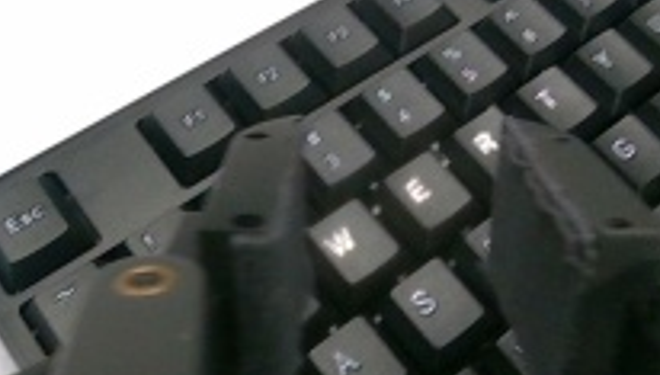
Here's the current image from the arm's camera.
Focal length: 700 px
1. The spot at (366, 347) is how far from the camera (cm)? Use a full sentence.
From the lens, the spot at (366, 347) is about 12.2 cm away.
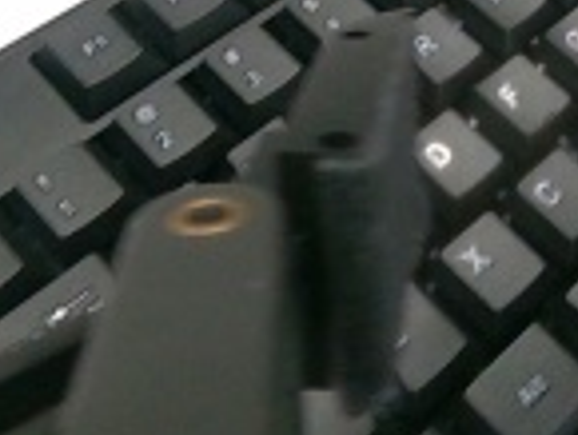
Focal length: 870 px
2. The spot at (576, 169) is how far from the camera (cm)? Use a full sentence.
From the lens, the spot at (576, 169) is about 14.7 cm away.
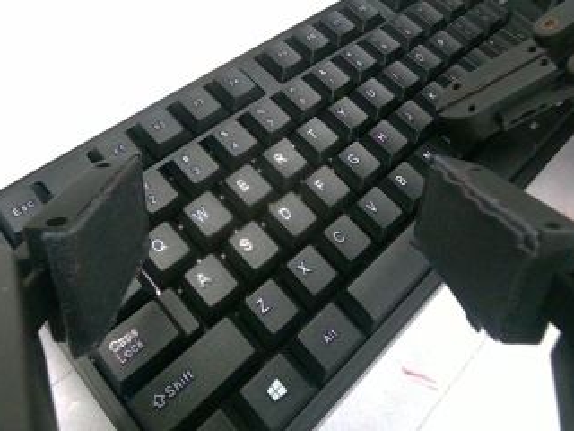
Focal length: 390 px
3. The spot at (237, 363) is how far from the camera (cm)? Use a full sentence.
From the lens, the spot at (237, 363) is about 11.7 cm away.
